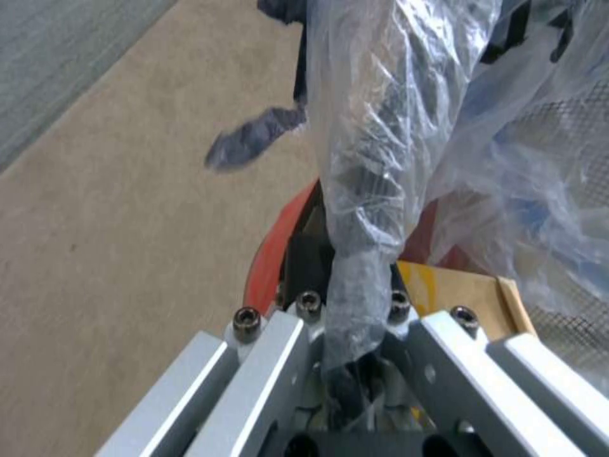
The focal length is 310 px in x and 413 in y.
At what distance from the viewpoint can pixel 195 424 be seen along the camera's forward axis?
0.228ft

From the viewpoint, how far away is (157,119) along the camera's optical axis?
0.69m

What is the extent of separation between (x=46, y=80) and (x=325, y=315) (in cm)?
81.4

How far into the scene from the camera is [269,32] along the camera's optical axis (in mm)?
1032

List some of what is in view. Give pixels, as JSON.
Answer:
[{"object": "clear plastic liner", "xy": [381, 127]}]

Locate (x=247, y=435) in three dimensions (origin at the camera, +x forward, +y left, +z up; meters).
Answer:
(0.059, 0.011, -0.030)

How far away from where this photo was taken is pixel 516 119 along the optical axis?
16.0cm

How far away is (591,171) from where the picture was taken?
0.16 metres

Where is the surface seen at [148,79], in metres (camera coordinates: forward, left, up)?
(0.743, 0.379, 0.269)

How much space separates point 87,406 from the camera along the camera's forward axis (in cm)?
40.2

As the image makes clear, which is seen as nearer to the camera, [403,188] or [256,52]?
[403,188]

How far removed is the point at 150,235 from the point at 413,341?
0.55m

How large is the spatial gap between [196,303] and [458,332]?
49.5 cm

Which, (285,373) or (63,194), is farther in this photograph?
(63,194)

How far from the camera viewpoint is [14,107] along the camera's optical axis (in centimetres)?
58.7

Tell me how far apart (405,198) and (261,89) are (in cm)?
83.8

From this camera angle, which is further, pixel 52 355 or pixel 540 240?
pixel 52 355

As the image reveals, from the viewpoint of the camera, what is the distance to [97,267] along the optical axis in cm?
49.2
